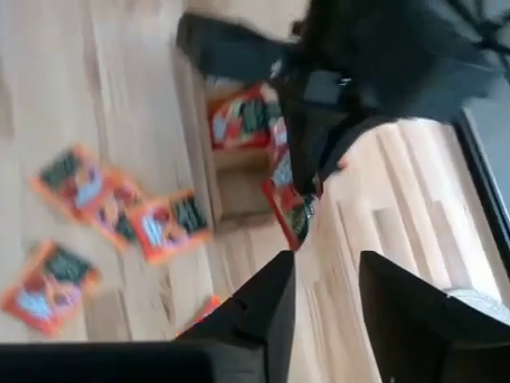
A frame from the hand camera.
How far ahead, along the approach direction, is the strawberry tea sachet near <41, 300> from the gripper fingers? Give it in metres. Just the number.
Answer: 0.208
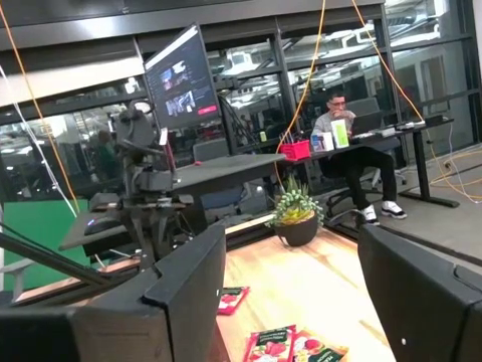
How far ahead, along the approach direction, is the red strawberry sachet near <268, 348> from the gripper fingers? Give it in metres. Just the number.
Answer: 0.203
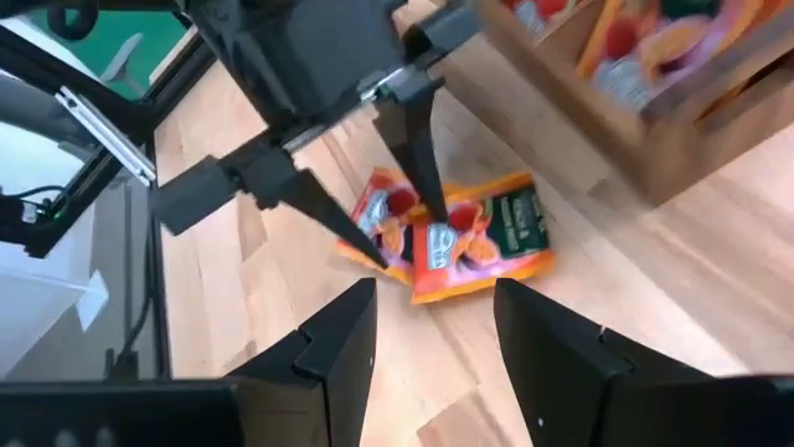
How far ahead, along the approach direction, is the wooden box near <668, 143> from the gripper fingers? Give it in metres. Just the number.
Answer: 0.050
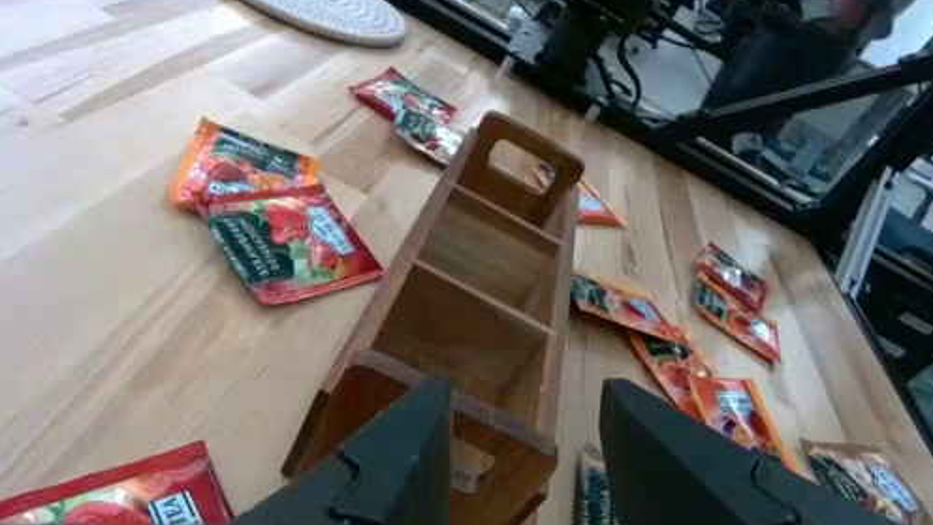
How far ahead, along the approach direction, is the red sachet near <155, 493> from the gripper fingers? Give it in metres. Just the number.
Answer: 0.056
